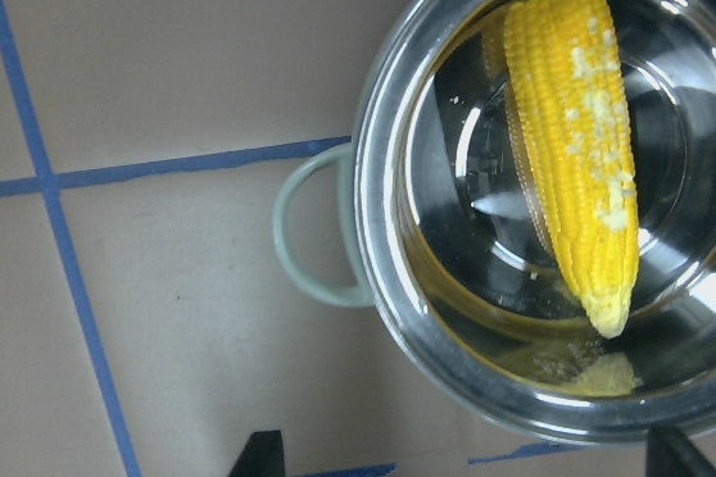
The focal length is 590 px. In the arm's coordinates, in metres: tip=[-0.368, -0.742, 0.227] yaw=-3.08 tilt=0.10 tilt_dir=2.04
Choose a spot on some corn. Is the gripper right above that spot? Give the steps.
Corn: at (571, 123)
Spot straight below the gripper: (435, 315)
Gap right in the picture ≈ 0.065 m
Gap up in the picture ≈ 0.079 m
Picture right, in the arm's axes = (cos(yaw), sin(yaw)) = (cos(-3.08), sin(-3.08)) = (-0.998, -0.062)
Picture up, in the arm's axes = (-sin(yaw), cos(yaw)) = (0.062, -0.998)
Move = gap right × picture right + gap up × picture up = 0.065 × (-0.998, -0.062) + 0.079 × (0.062, -0.998) = (-0.060, -0.083) m
New position = tip + move = (-0.368, -0.742) + (-0.060, -0.083) = (-0.428, -0.825) m
Distance to move = √((-0.060)² + (-0.083)²) = 0.102 m
Lined up (within 0.02 m)? 0.102 ≥ 0.02, so no
